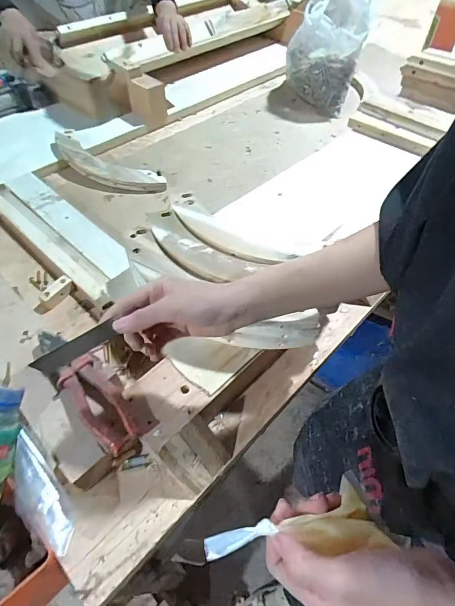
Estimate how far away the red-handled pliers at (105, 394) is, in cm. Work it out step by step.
Opposite edges: (70, 363), (134, 448)
True span across the line of sight ≈ 11.7 cm
Span in the image = sqrt((134 - 70)^2 + (448 - 363)^2) = 106 px
Focal length ≈ 360 px
Distance = focal length * true span / span in the image = 360 * 11.7 / 106 = 39.7 cm
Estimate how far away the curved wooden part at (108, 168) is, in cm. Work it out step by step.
Opposite edges: (53, 145), (162, 192)
True span across the line of sight ≈ 24.8 cm
Span in the image = sqrt((162 - 53)^2 + (192 - 145)^2) = 119 px
Distance = focal length * true span / span in the image = 360 * 24.8 / 119 = 75.0 cm
